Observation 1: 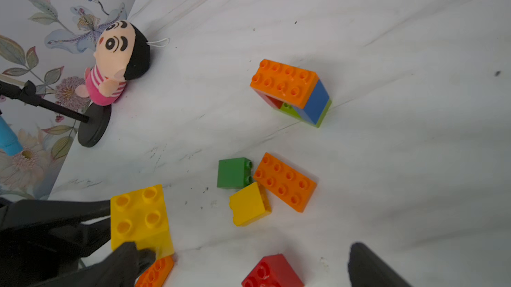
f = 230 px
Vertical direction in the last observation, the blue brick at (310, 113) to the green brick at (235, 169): down.
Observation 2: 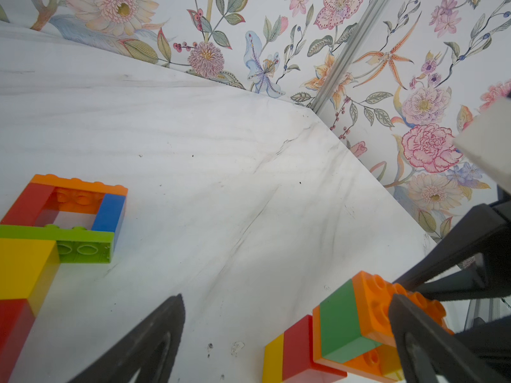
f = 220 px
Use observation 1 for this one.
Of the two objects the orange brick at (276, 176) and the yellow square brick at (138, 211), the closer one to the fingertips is the yellow square brick.
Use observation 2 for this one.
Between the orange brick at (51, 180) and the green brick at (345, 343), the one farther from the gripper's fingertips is the orange brick.
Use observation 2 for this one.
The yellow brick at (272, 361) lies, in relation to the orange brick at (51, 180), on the right side of it in the image.
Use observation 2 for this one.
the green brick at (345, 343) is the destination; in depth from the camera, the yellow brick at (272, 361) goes closer
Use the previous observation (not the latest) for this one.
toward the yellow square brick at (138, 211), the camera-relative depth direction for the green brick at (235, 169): closer
